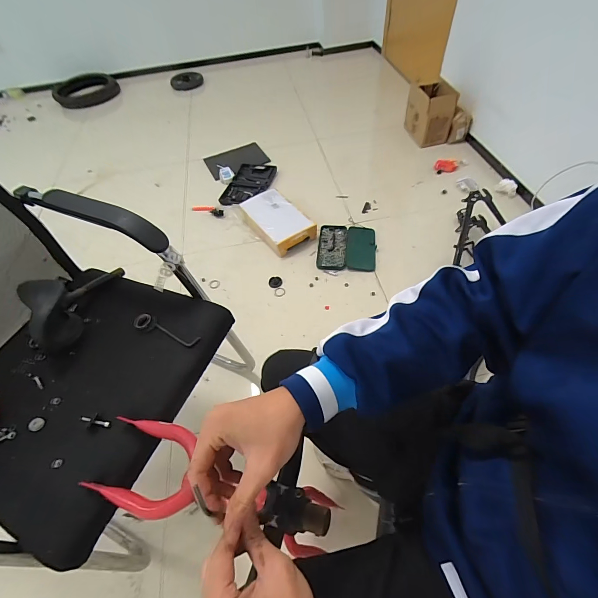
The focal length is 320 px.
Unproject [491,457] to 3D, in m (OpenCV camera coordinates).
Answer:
(0.211, 0.174, 0.353)

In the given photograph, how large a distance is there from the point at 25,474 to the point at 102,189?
157.4cm

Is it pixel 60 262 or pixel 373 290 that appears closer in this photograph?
pixel 60 262

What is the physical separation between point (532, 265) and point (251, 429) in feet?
0.911

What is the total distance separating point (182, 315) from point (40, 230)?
0.381 meters

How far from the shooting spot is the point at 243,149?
5.875 ft

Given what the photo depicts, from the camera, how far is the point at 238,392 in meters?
1.071

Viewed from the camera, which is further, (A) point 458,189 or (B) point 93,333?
(A) point 458,189

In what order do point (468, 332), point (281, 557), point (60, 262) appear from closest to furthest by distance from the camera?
point (281, 557), point (468, 332), point (60, 262)

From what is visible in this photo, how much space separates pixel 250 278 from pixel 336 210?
1.875ft

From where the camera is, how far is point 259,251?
1406mm

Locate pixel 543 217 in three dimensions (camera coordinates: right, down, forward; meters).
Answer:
(0.229, -0.077, 0.301)

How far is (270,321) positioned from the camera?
3.894ft

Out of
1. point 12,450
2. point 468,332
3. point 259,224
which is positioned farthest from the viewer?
point 259,224

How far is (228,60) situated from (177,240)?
1405 millimetres

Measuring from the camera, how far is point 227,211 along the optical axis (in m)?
1.524

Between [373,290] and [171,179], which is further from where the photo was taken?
[171,179]

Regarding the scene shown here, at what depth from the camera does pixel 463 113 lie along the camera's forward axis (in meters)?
1.639

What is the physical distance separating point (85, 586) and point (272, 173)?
5.475 feet

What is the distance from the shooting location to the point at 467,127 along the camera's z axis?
1.689m

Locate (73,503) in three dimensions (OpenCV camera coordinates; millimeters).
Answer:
(-352, 318, 501)

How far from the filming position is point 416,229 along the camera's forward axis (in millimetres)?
1468

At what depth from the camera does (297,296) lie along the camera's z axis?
124.8 cm
